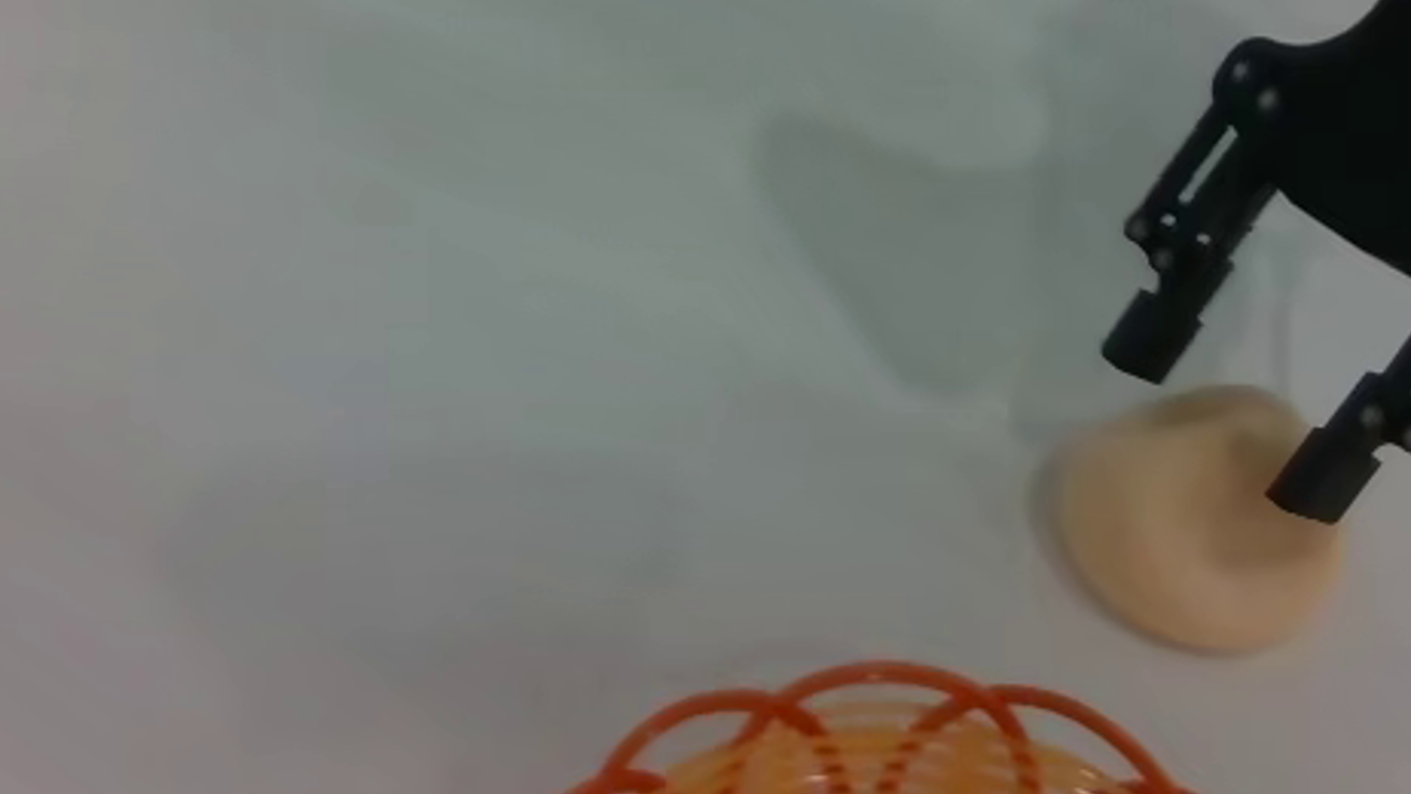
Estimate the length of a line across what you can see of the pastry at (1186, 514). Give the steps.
Physical span ~ 5.6 cm
Edges: (1144, 407), (1241, 654)
Span in pixels = sqrt((1241 - 1144)**2 + (654 - 407)**2) = 265 px
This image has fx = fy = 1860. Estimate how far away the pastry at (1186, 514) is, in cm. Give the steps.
Distance from the camera = focal length * physical span / span in pixels = 1860 * 5.6 / 265 = 39.3 cm
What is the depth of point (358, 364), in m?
0.414
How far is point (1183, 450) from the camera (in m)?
0.407
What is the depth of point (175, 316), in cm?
41.3
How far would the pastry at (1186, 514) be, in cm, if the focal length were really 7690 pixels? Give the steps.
Distance from the camera = focal length * physical span / span in pixels = 7690 * 5.6 / 265 = 162.5 cm
